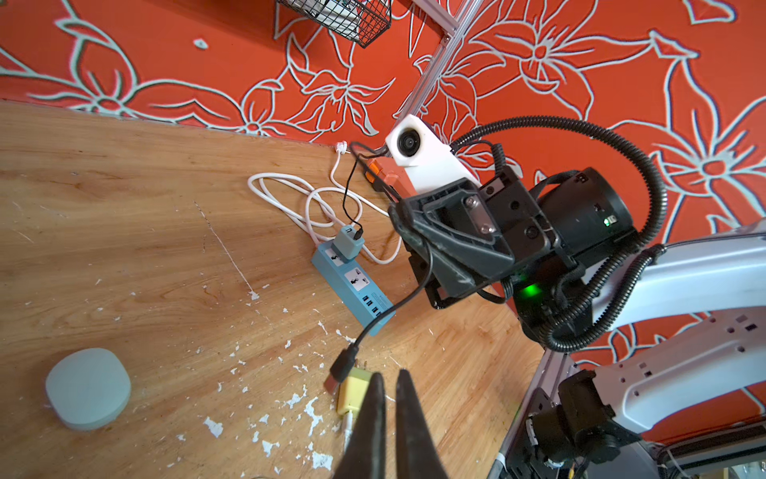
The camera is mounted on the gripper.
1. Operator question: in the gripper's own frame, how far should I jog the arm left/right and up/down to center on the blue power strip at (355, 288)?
It's 5.0 cm left and 17.4 cm down.
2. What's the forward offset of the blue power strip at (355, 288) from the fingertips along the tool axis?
27.3 cm or so.
